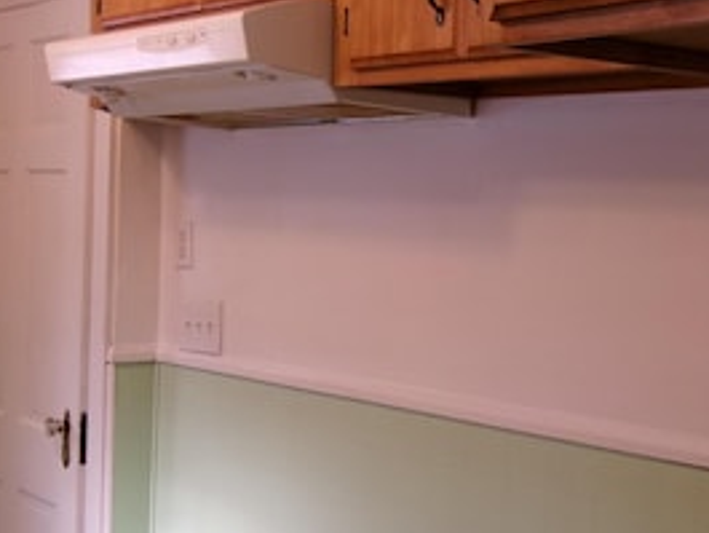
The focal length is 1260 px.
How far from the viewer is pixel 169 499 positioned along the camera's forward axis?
10.4ft

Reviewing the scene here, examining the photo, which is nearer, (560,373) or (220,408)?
(560,373)

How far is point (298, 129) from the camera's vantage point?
111 inches

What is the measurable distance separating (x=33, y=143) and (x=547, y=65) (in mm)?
2005

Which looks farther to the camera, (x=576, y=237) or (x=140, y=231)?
(x=140, y=231)

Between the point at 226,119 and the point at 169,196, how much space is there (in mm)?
401

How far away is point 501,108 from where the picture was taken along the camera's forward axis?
7.78 feet

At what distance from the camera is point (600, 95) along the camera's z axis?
2197mm

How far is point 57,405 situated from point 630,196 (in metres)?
1.86

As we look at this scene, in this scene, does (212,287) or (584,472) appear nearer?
(584,472)

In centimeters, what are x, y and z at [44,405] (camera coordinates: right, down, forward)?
(-87, 39, 347)

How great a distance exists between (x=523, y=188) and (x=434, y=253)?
0.82 feet

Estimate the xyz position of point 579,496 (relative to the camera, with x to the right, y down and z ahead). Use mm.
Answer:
(387, 399, 2215)

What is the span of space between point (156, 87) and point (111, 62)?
11 cm

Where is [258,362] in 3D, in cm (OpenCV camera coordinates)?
(-22, 22, 291)

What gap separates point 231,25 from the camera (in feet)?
7.21

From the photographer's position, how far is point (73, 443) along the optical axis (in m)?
3.32

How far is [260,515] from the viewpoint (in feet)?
9.49

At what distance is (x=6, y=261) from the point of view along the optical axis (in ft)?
12.0

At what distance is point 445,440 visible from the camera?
2.45 meters

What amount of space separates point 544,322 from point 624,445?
0.27 metres
